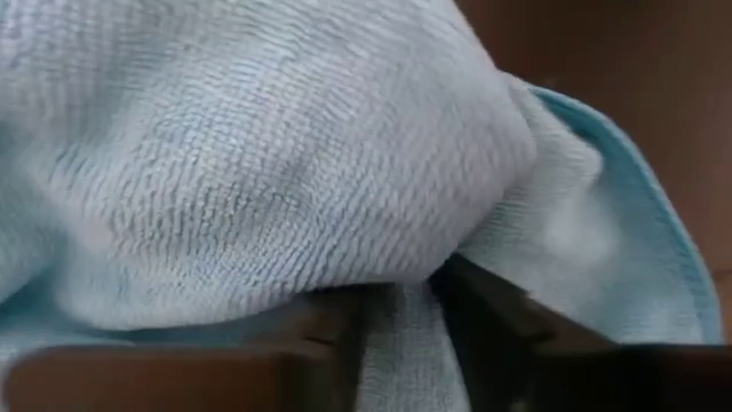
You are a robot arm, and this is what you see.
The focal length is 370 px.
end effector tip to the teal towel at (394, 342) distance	2 centimeters
